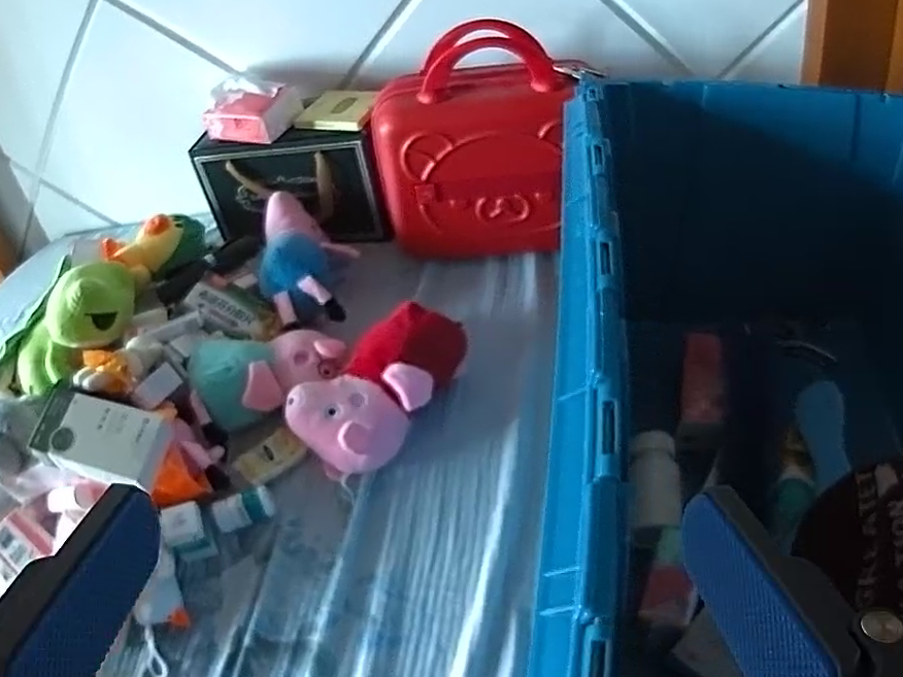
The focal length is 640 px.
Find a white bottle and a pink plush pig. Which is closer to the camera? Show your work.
White bottle: pixel (654, 476), depth: about 52.5 cm
Pink plush pig: pixel (350, 420), depth: about 59.6 cm
Comparison: 52.5 < 59.6
Closer: white bottle
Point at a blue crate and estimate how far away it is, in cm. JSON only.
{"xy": [877, 216], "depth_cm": 55.9}
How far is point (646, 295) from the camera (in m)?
0.687
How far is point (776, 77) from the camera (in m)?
0.826
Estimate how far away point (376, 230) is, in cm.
91.3
